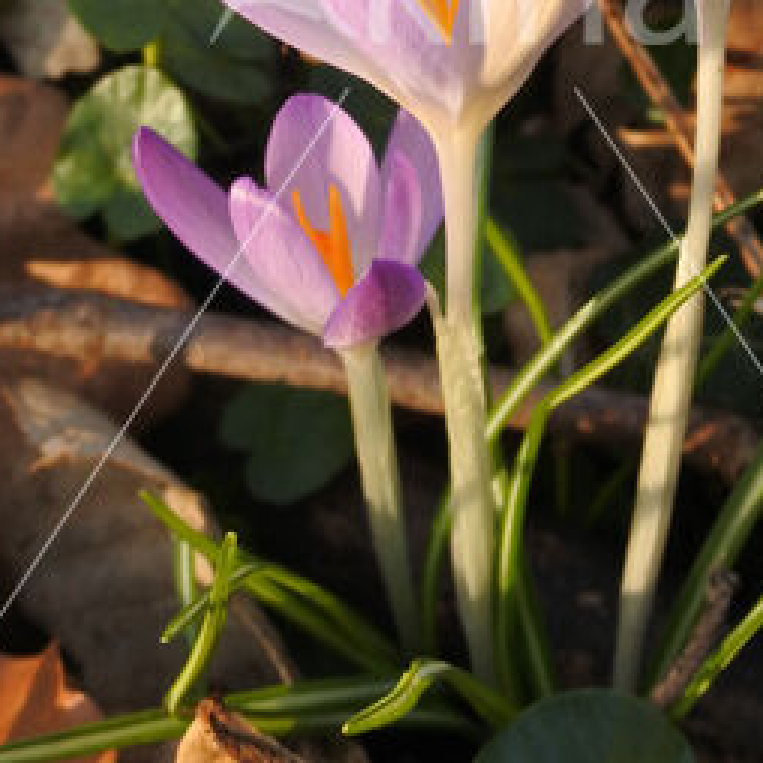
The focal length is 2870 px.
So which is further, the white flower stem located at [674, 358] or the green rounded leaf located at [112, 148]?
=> green rounded leaf
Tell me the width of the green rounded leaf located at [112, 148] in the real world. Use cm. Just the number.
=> 1.9
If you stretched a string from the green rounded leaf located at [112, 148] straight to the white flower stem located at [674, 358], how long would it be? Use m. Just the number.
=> 0.106
